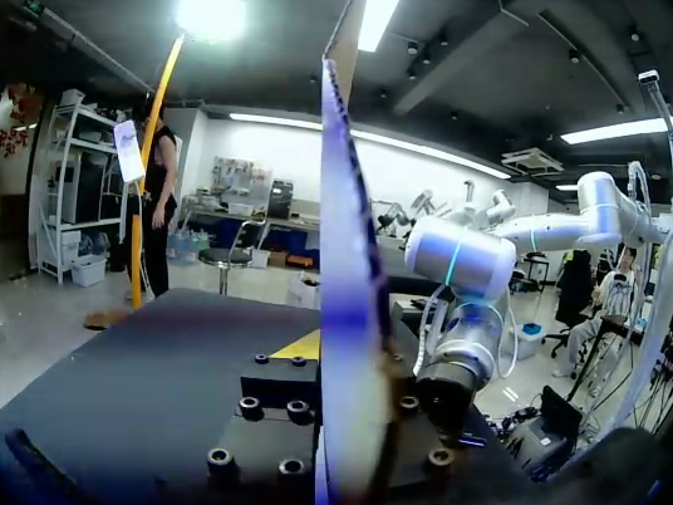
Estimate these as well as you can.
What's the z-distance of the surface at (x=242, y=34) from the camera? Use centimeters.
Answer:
about 248.8 centimeters
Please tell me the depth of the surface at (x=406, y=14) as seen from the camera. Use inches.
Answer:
about 76.2 inches
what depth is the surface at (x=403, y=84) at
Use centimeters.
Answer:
about 340.9 centimeters
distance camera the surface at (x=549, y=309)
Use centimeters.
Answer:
about 364.5 centimeters
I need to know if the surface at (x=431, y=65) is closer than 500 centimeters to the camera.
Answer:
yes
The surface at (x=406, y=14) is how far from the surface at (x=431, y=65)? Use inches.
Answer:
about 30.2 inches
